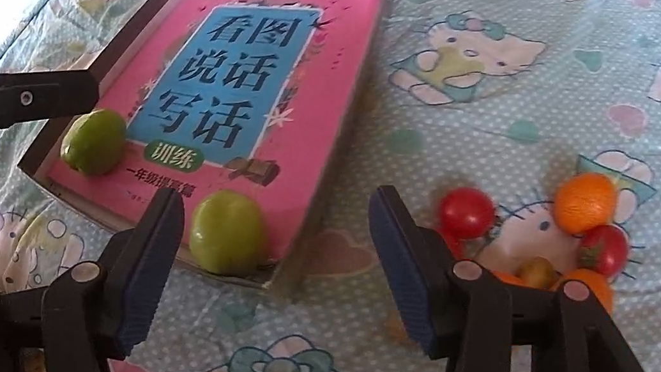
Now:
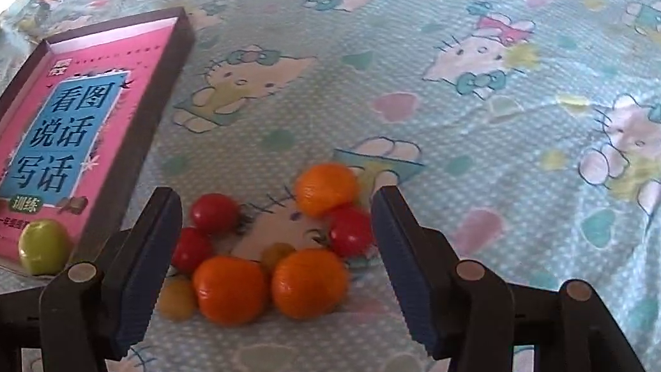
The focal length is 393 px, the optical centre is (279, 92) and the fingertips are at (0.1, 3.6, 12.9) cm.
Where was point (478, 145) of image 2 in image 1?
out of view
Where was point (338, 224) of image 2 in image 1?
[607, 244]
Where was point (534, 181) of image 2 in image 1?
out of view
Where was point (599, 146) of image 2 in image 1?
out of view
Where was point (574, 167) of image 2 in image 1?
out of view
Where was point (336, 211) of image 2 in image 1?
[602, 229]
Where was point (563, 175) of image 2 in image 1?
out of view
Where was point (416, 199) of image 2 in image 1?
[650, 225]
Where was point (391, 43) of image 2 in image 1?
[615, 49]
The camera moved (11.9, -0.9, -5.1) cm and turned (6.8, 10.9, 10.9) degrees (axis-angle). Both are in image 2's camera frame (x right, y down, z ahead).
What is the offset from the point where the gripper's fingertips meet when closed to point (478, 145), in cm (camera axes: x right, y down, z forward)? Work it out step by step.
Same point in image 1: out of view, so can't triangulate
Depth ≈ 23.9 cm
Right of the camera ≈ 13.4 cm
Down from the camera ≈ 3.5 cm
Offset = (right, down, depth) − fingertips = (13.4, 3.5, 23.9) − (0.1, 3.6, 12.9) = (13.3, -0.1, 11.0) cm
Between the fingers? no
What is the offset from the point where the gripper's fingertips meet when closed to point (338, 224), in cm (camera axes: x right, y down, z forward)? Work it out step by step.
Same point in image 1: (607, 244)
Lens distortion: too large to triangulate
Depth ≈ 20.9 cm
Right of the camera ≈ 3.3 cm
Down from the camera ≈ 7.4 cm
Offset = (right, down, depth) − fingertips = (3.3, 7.4, 20.9) − (0.1, 3.6, 12.9) = (3.2, 3.8, 8.0) cm
Between the fingers? no
